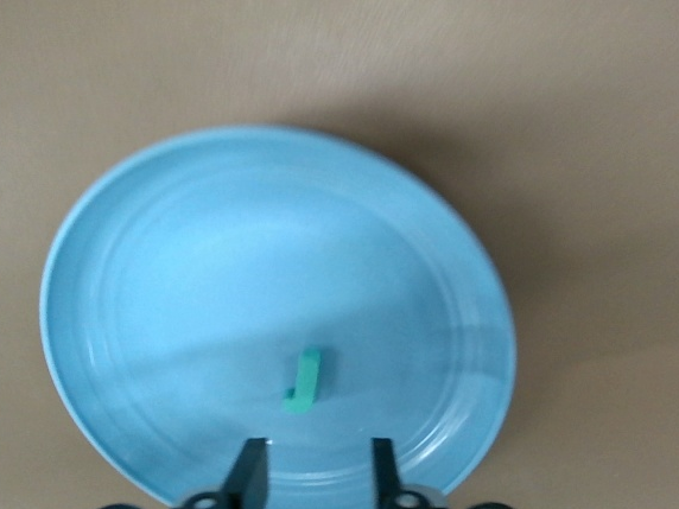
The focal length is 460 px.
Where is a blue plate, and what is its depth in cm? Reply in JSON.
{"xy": [233, 249], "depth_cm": 19.0}
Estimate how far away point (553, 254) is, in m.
0.187
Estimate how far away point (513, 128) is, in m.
0.170
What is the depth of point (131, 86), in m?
0.174
